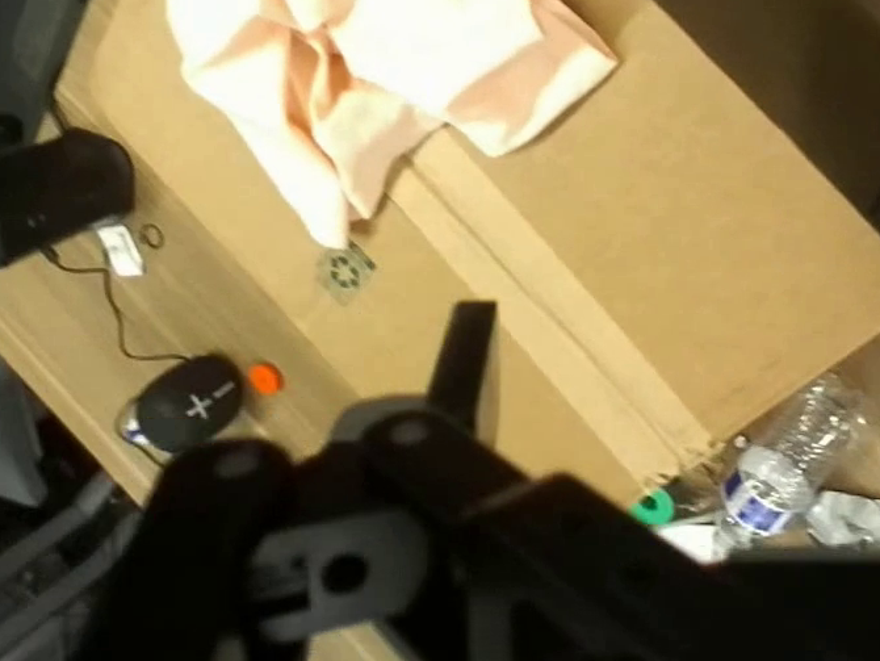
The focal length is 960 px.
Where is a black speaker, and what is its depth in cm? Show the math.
Location: (45, 189)
Endpoints: (16, 150), (54, 242)
Apparent size = √((54 - 16)² + (242 - 150)²) = 100 px
Physical size ≈ 10.8 cm
Depth = focal length · physical size / apparent size = 960 · 10.8 / 100 = 103.7 cm
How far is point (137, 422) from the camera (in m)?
1.104
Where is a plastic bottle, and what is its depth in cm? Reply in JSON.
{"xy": [787, 463], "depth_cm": 78.8}
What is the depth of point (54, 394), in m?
1.375
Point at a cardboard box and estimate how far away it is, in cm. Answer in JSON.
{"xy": [687, 272], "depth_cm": 51.0}
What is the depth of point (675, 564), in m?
0.086
